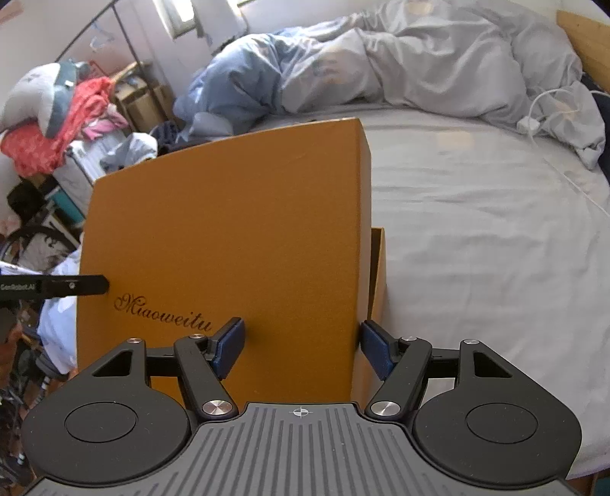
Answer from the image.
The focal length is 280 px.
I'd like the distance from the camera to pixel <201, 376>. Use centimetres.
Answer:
6.9
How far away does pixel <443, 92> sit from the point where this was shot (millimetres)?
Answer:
624
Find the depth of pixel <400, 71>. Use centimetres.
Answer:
68.8
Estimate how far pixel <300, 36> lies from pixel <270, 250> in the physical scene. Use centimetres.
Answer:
114.2
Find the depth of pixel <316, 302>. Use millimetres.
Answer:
129
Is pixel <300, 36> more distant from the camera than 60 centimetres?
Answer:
yes
